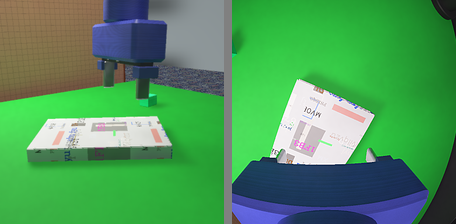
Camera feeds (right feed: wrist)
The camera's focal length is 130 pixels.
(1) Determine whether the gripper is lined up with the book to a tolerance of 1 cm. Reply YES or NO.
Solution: NO
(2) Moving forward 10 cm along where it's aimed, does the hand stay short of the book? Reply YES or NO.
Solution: NO
